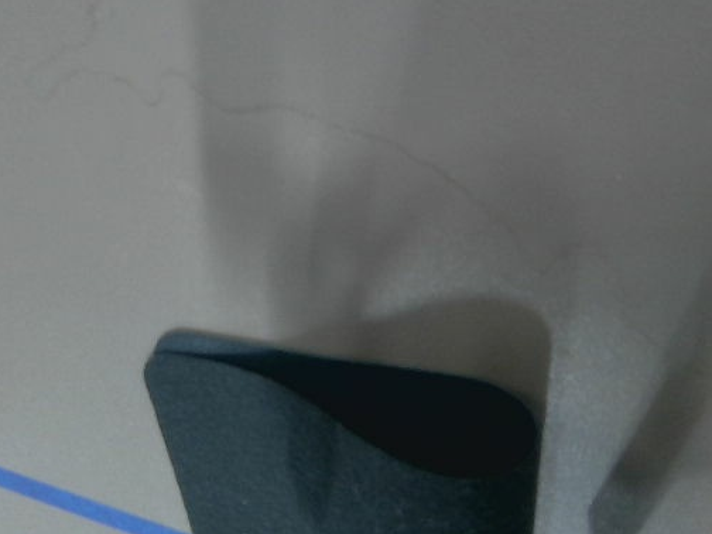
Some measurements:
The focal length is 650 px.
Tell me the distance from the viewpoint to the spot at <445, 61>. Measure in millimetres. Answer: 108
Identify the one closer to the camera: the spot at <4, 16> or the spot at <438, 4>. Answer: spot at <438, 4>
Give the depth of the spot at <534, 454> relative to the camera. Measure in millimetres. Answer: 135
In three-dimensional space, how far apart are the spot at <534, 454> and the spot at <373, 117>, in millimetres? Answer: 76
